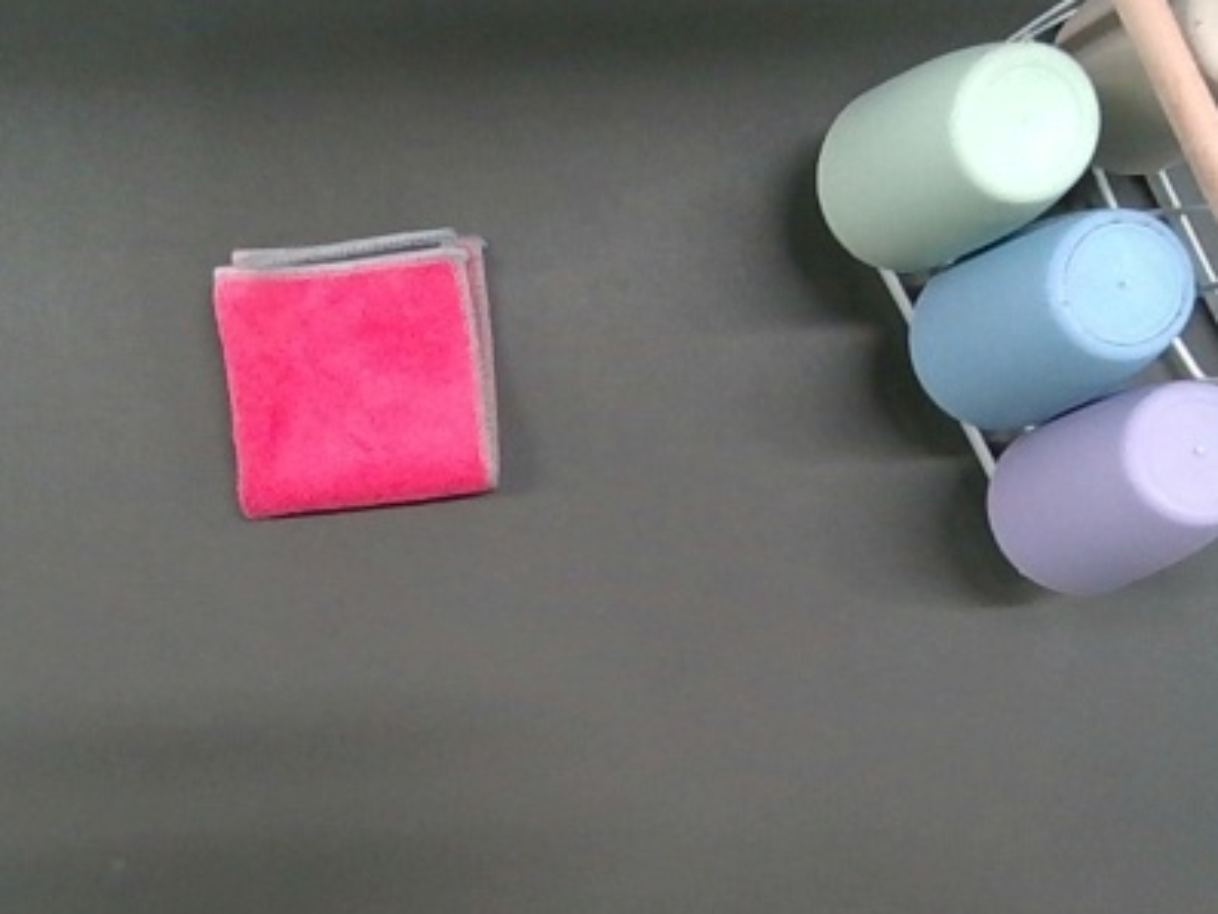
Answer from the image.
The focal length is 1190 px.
**Question:** Tell me if the pink cloth is wider than 2 inches. (yes/no)
**Answer:** Yes.

**Question:** what is distance of the pink cloth to the camera
(in inches) Say it as you would aloud.
**Answer:** Twenty-one inches.

